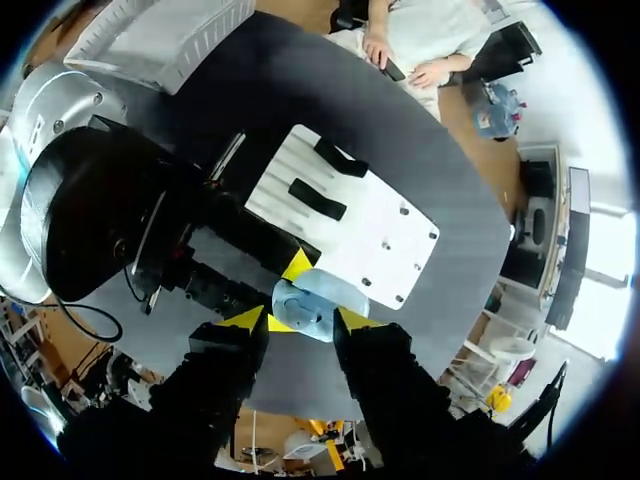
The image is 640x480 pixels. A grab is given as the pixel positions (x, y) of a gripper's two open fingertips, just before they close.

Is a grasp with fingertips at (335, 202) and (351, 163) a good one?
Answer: No

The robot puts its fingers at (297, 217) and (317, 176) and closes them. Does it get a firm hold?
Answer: Yes

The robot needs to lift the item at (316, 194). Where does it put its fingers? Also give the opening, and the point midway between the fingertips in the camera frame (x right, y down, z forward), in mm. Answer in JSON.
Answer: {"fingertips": [[304, 214], [321, 185]], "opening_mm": 43, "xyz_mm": [6, -41, 260]}

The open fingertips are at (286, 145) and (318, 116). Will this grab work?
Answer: No

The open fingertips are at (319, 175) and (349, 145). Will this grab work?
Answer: Yes

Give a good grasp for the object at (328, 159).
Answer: [[328, 173], [343, 147]]

